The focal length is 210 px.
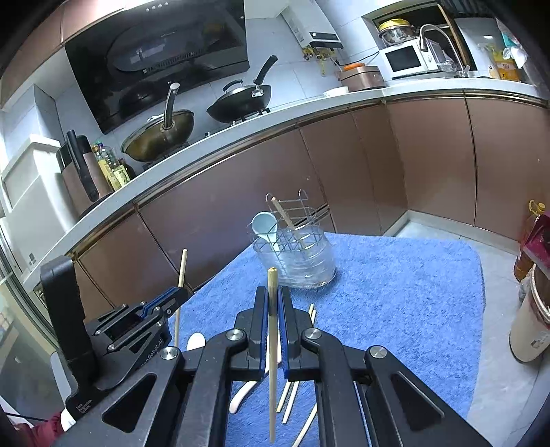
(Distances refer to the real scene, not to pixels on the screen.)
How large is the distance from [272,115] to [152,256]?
557 millimetres

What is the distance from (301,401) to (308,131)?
740mm

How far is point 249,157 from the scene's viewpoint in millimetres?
597

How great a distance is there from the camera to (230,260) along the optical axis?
65.7 cm

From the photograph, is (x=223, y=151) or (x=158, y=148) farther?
(x=158, y=148)

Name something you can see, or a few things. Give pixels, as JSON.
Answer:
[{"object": "chopstick", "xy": [272, 309]}]

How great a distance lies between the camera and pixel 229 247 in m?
0.645

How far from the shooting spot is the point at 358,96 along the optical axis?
704 millimetres

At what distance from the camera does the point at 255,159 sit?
0.606 metres

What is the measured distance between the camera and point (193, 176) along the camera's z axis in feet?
1.768

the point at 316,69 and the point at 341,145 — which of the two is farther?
the point at 316,69

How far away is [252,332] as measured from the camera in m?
0.081

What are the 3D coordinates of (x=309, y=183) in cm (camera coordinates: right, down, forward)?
(13.2, -19.5, 71.7)

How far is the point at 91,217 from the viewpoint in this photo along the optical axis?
0.418 metres

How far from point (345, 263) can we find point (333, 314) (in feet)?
0.417

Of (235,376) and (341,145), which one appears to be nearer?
(235,376)

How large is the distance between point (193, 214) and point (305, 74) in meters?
1.312

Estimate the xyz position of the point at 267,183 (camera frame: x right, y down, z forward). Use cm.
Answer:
(-1.2, -17.6, 64.6)
